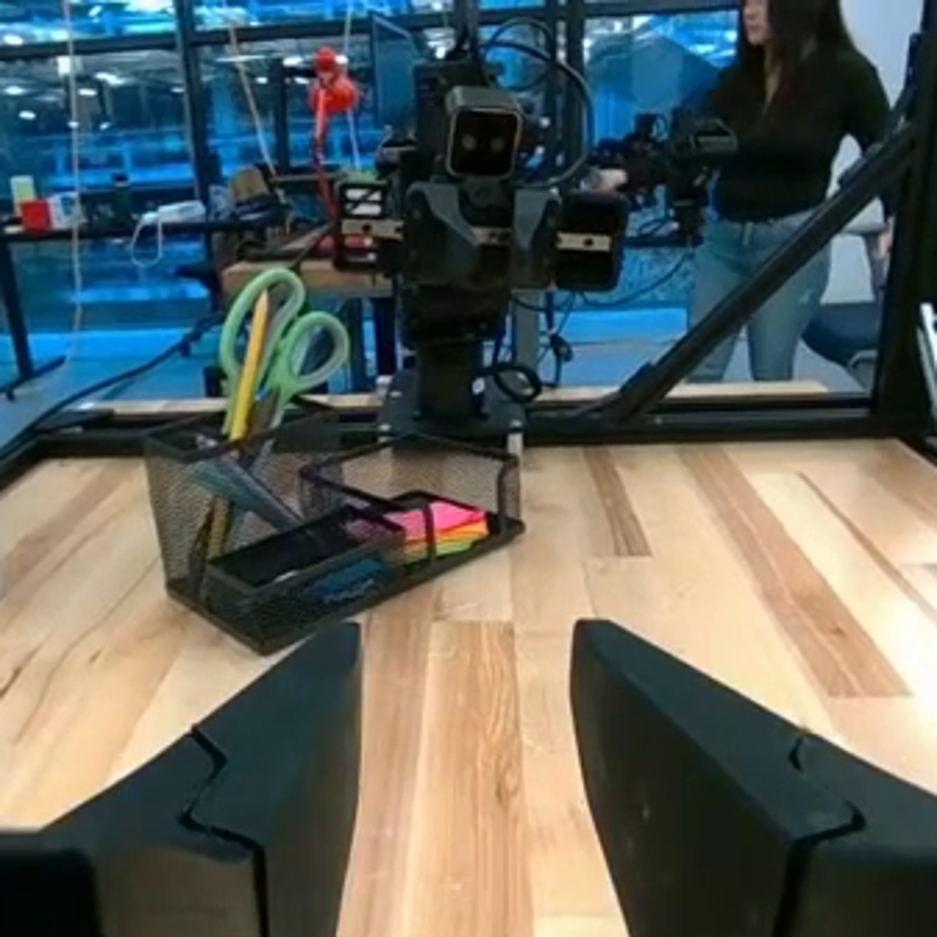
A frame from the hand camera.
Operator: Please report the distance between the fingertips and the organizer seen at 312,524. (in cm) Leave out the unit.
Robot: 42.8
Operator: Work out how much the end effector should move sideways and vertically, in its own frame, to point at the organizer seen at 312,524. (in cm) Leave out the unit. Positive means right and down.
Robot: -5.8, 13.5
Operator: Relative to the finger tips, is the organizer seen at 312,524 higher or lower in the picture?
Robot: higher
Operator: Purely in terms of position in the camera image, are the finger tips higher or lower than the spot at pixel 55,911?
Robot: higher
